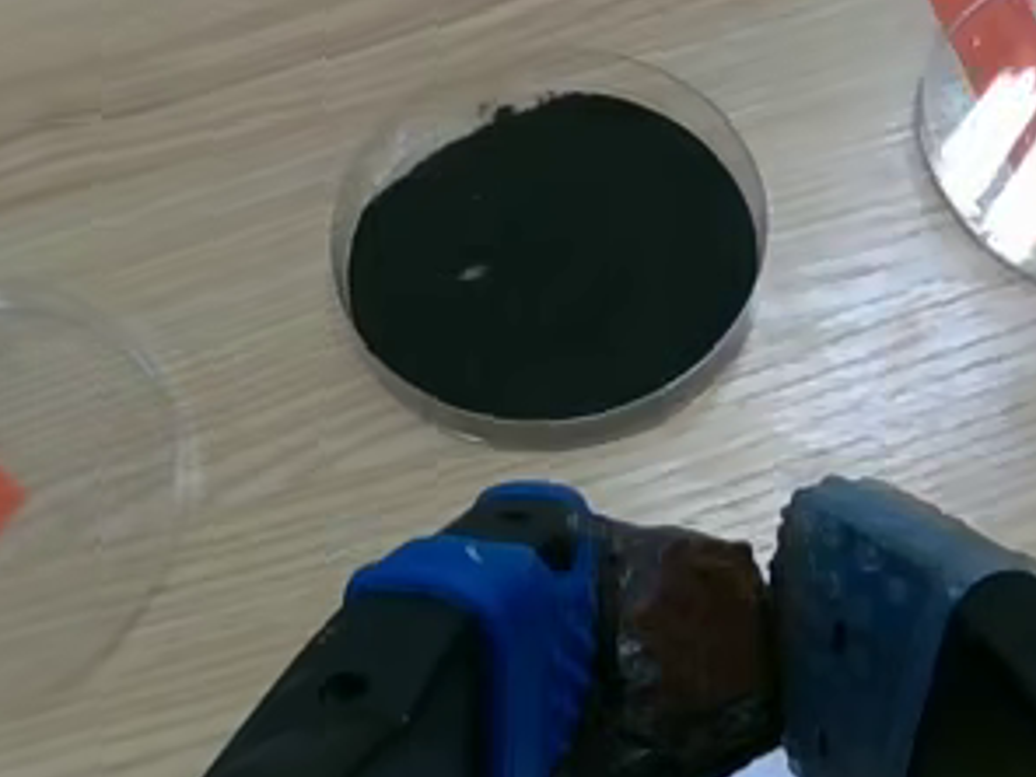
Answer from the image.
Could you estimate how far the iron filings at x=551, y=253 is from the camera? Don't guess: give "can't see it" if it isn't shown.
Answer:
28.8 centimetres
